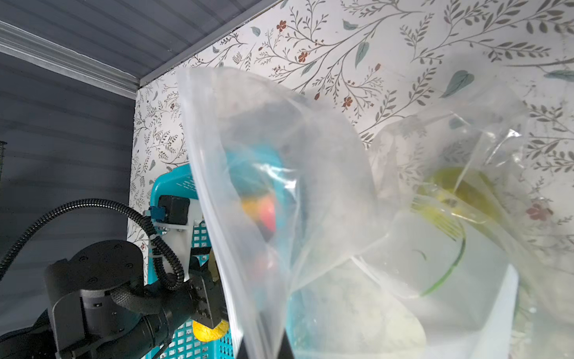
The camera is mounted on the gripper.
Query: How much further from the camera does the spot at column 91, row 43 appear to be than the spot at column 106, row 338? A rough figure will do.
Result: 377 mm
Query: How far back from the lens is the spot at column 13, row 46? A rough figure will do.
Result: 526 mm
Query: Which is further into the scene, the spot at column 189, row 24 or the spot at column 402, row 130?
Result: The spot at column 189, row 24
